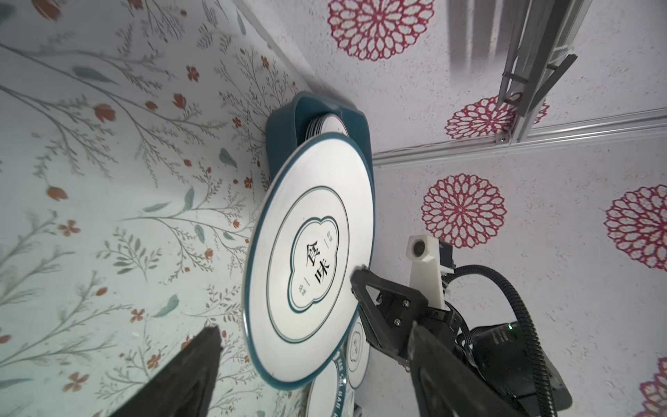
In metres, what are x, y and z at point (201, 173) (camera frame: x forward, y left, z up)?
(0.284, 0.136, 0.038)

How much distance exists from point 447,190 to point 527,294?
0.31 meters

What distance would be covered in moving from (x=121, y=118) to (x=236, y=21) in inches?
8.82

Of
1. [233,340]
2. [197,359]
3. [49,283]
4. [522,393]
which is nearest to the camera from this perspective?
[197,359]

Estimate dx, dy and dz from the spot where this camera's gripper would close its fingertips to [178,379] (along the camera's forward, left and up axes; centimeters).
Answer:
(-2.6, 3.8, 0.4)

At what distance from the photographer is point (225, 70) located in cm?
31.9

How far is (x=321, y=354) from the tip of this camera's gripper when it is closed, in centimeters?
12.5

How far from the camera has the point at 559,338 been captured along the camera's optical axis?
20.85 inches

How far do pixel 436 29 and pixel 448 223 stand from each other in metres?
0.49

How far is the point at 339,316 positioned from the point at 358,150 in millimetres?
152

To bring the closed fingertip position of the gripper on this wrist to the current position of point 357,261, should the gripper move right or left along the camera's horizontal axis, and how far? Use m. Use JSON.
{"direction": "right", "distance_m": 0.047}

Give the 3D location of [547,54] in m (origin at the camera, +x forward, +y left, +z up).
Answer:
(0.270, -0.273, 0.165)

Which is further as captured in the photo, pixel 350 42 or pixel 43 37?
pixel 350 42

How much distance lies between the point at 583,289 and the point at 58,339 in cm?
88.5

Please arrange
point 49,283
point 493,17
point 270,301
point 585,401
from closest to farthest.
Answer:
point 270,301 < point 49,283 < point 493,17 < point 585,401

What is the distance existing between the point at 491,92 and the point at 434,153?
0.787 feet

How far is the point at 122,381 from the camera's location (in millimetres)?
212

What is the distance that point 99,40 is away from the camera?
0.676 ft

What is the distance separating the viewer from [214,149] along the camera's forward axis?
30.1 cm

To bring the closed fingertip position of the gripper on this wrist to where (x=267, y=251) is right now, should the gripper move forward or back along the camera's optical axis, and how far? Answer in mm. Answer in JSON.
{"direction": "forward", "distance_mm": 40}

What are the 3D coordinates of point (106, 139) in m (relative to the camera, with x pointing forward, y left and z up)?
(0.208, 0.185, 0.057)

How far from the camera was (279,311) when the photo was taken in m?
0.16

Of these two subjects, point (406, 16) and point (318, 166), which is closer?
point (318, 166)

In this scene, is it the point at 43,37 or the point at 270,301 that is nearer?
the point at 270,301

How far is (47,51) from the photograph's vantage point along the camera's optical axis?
179 mm

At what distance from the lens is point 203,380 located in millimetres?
81

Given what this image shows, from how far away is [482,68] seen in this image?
461 mm
